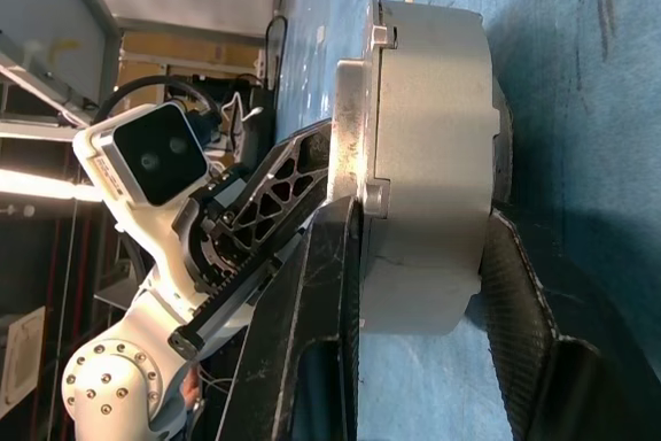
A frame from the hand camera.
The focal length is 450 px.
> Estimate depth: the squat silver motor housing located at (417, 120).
It's about 0.09 m away.
